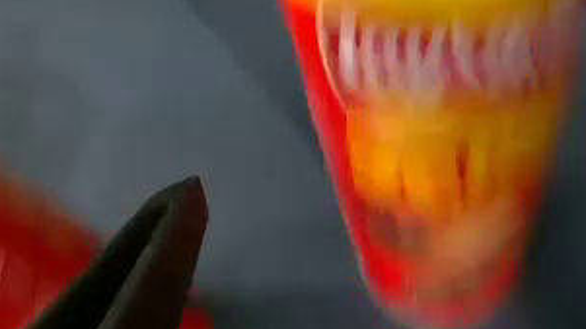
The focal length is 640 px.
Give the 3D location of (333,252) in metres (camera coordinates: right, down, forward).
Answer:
(0.017, 0.036, 0.258)

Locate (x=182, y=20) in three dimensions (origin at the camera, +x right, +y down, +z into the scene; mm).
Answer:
(-53, -71, 341)

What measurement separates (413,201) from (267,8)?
223 mm

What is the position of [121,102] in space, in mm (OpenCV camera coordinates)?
(-78, -28, 321)

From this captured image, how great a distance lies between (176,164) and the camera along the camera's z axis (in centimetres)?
29.7

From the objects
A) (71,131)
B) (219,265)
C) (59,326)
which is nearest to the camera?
(59,326)

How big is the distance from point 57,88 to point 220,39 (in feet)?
0.265

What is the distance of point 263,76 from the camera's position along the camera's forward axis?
312 millimetres

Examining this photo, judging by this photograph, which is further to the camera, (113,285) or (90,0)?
(90,0)

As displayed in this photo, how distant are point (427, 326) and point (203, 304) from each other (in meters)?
0.089

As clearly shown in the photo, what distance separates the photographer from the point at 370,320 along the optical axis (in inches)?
9.45

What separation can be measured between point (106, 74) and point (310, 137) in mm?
109

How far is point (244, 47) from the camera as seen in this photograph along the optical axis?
1.061 ft

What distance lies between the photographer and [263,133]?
0.296 m

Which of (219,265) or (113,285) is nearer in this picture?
(113,285)

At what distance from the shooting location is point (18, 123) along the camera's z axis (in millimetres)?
326

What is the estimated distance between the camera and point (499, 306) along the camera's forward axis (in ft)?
0.759

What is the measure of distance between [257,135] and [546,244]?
0.134 m

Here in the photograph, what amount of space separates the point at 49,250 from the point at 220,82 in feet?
0.473

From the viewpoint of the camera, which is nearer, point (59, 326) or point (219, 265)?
point (59, 326)

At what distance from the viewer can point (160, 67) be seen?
0.328 m

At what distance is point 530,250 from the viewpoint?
238mm

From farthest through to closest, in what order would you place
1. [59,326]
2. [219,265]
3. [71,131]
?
[71,131] > [219,265] > [59,326]
